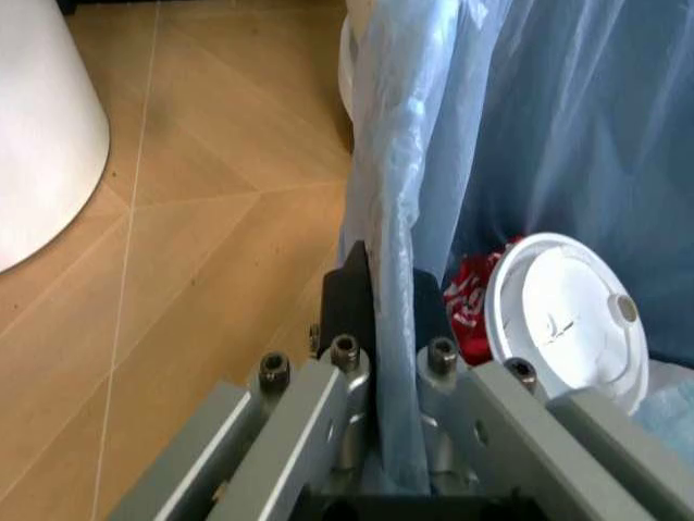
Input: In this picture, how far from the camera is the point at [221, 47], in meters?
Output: It's about 0.713 m away.
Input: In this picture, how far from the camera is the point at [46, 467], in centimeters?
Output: Depth: 38.6 cm.
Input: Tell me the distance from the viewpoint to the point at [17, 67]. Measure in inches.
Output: 15.6 in, roughly.
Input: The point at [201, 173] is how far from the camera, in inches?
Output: It's 22.7 in away.
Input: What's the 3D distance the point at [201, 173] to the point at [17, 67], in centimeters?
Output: About 23.3 cm, straight-line.
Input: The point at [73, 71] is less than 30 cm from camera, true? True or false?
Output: False
